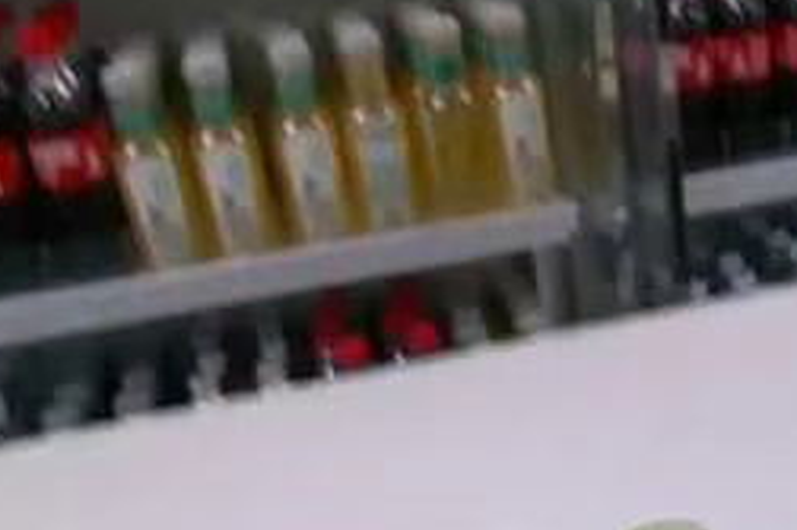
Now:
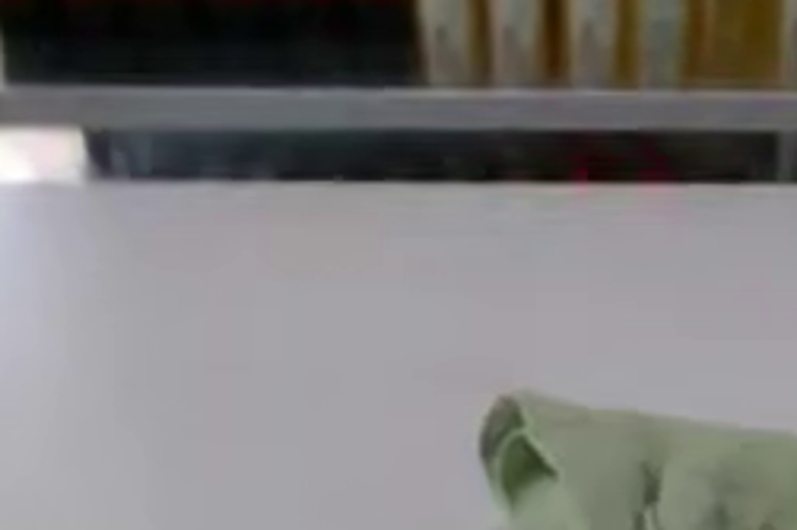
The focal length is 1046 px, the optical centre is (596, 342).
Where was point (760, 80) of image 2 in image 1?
[495, 203]
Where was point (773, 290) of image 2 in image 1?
[522, 465]
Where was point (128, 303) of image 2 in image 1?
out of view
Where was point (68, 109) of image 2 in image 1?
out of view
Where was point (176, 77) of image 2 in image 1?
out of view
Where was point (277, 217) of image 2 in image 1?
out of view
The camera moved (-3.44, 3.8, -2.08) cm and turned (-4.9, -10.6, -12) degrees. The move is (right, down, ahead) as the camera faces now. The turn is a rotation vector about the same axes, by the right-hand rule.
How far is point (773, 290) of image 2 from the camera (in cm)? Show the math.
In image 1: (522, 465)
Lens distortion: small
Corrected for the turn = (522, 465) rotated by (4.9, 10.6, 12) degrees = (700, 378)
Parallax in y = 378 − 290 = 88 px
Pixels from centre = 378 − 342 = 36 px
Depth = (focal length × move down − pixels from centre × move ahead) ÷ parallax = (1046 × 3.8 − 36 × (-2.08)) ÷ 88 = (3974.8 − (-74.88)) ÷ 88 = 4049.68 ÷ 88 = 46.0 cm
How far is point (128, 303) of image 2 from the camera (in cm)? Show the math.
In image 1: out of view, so can't triangulate
Depth by eye ≈ 43.0 cm
